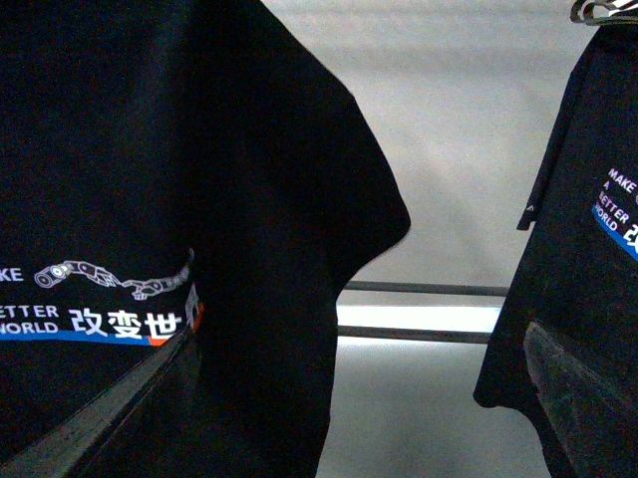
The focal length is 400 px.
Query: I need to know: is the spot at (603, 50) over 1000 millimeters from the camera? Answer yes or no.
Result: no
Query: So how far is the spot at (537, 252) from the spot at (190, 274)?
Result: 63.1 centimeters
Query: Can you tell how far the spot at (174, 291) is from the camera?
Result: 25.9 centimeters
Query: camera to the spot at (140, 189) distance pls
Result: 21.1 centimeters
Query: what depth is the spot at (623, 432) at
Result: 7.1 centimeters
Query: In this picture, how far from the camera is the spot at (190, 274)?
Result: 26.3 centimeters
